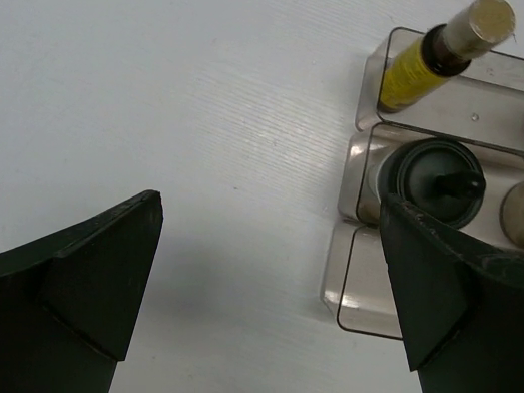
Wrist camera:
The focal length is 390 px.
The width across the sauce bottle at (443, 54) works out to 3cm.
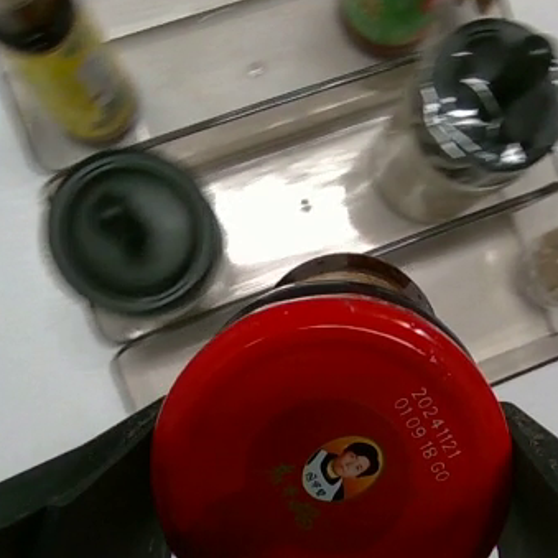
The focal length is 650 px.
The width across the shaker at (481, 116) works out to 6cm.
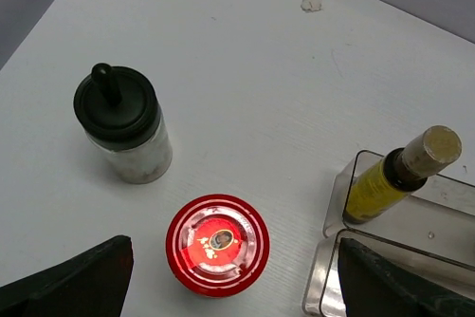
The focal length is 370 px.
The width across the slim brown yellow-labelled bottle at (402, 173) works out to 3cm.
